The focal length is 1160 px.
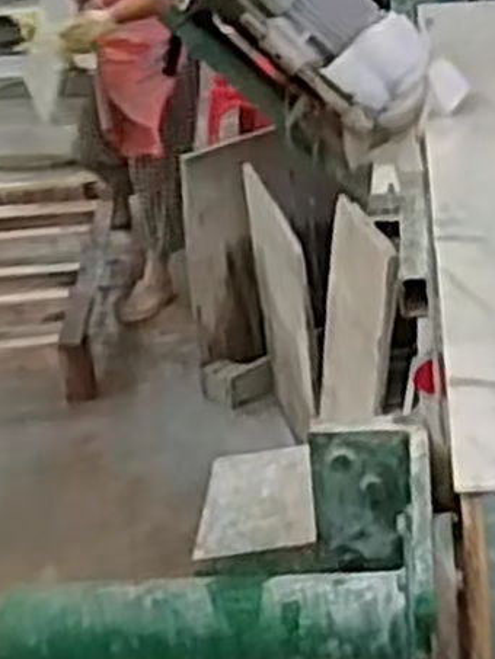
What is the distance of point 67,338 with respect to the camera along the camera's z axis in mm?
2775

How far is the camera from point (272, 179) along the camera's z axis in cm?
253.3

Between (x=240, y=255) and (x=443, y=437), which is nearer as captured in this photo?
(x=443, y=437)

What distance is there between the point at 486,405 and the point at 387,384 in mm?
639

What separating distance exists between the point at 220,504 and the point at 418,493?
0.647 meters

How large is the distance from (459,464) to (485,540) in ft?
0.294

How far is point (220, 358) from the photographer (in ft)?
9.025

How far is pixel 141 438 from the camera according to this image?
264.3cm

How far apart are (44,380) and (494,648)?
1.868 m

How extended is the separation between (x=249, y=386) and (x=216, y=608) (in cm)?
154.0

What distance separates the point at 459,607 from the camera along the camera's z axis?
1.068 m

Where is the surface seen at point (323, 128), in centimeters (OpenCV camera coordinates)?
(15.4, -40.8, 232.1)

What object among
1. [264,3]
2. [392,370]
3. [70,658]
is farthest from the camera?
[264,3]

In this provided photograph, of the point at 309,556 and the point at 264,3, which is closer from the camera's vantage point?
the point at 309,556

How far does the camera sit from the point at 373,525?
1.330 metres

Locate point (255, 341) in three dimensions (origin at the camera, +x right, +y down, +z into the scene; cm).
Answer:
(2.1, 2.5, 274.4)

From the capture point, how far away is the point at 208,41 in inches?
92.14

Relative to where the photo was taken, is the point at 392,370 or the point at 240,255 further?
the point at 240,255

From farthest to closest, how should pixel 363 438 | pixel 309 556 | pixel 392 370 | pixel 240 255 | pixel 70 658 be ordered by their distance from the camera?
pixel 240 255 > pixel 392 370 > pixel 309 556 > pixel 363 438 > pixel 70 658

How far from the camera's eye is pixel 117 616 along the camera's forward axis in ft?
3.817

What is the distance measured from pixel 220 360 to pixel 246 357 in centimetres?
6.1

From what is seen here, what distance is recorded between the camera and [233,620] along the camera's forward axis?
1170 mm

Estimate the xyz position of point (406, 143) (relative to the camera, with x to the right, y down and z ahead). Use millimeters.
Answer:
(300, -351, 2146)
